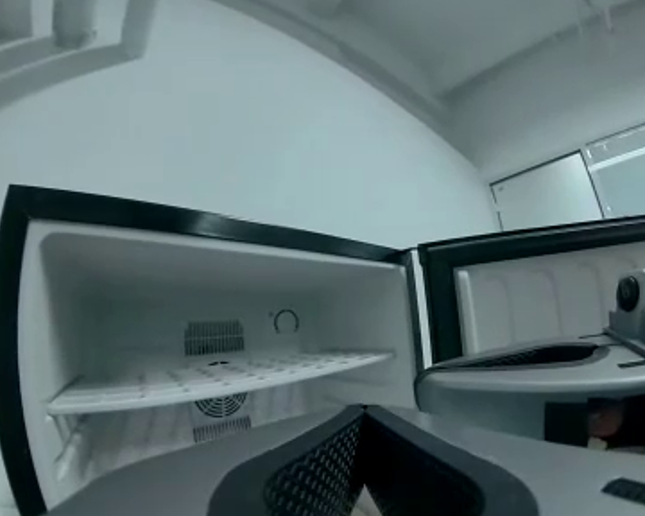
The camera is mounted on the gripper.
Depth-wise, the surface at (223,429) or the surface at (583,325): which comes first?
the surface at (583,325)
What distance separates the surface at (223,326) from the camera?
16.9 inches
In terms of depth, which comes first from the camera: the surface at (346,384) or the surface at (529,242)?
the surface at (529,242)
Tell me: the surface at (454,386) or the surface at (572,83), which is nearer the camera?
the surface at (454,386)
